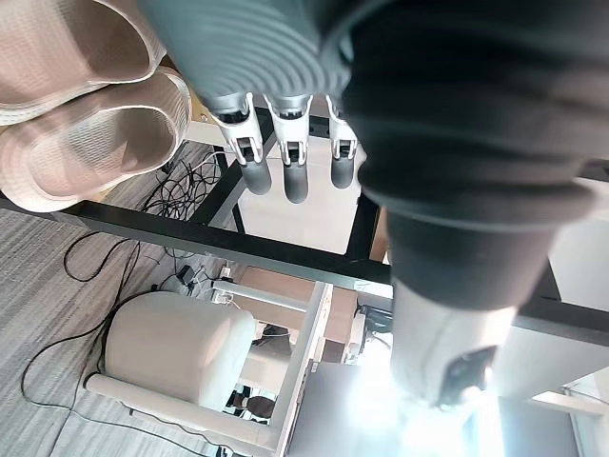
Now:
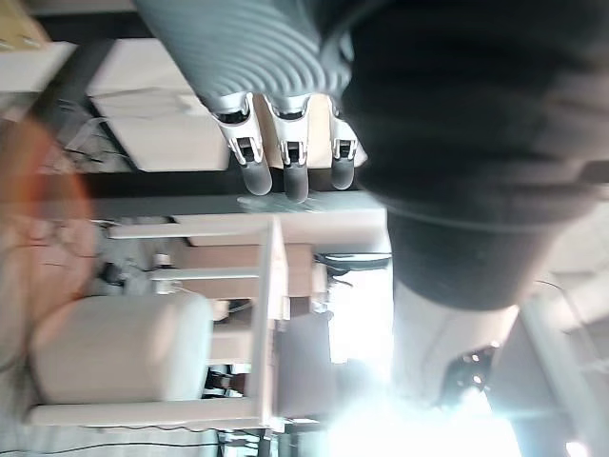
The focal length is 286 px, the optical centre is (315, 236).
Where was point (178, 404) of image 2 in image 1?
[207, 411]
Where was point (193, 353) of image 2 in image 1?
[231, 367]
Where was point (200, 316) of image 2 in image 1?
[245, 334]
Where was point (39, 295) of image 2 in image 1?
[130, 280]
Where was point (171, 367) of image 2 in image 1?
[213, 374]
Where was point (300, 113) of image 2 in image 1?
on the gripper
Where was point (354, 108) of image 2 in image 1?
on the gripper
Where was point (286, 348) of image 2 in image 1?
[314, 391]
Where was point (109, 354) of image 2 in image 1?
[168, 347]
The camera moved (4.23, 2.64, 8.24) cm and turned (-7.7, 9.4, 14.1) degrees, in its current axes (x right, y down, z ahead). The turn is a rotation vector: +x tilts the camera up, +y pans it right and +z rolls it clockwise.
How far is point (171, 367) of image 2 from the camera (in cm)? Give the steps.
Same point in image 1: (213, 374)
Lens distortion: small
With the camera's turn undone = (213, 374) rotated by (7.7, -9.4, -14.1) degrees = (198, 362)
Shift in x = 198 − 171 = 27 px
Pixels from centre = 198 − 315 = -117 px
Depth = (focal length × move right − pixels from centre × move ahead) / shift = (286 × 4.23 − (-117) × 8.24) / 27 = (1209.78 − (-964.08)) / 27 = 2173.86 / 27 = 80.5 cm
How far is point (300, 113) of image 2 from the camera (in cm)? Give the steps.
Same point in image 1: it moves with the camera, so can't triangulate
Depth by eye ≈ 10.3 cm
